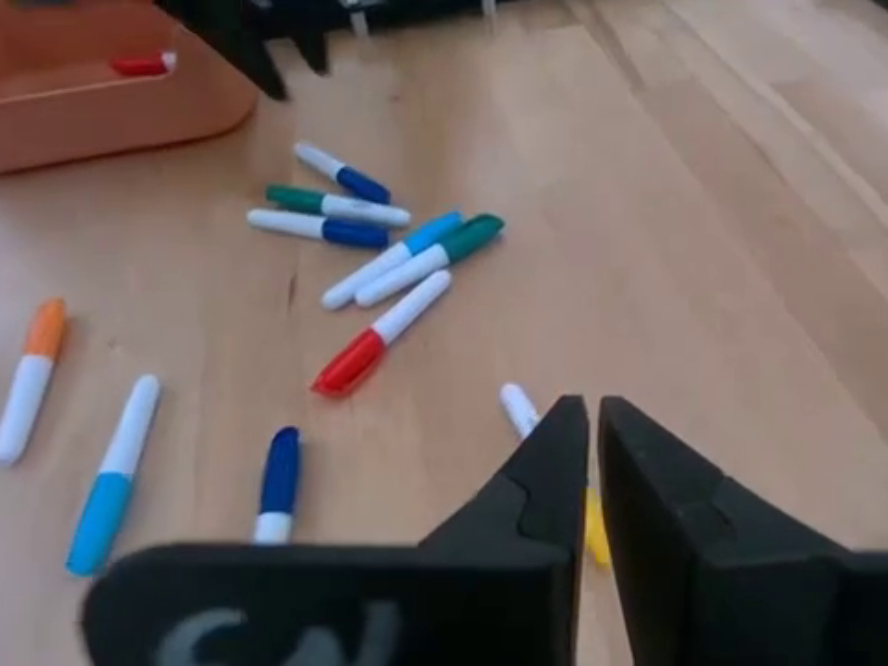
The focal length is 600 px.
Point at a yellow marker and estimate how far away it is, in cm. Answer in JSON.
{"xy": [518, 406], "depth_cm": 25.8}
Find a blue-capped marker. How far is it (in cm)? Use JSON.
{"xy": [422, 237], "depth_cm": 32.2}
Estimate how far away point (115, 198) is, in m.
0.36
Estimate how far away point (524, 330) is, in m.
0.29
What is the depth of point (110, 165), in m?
0.39
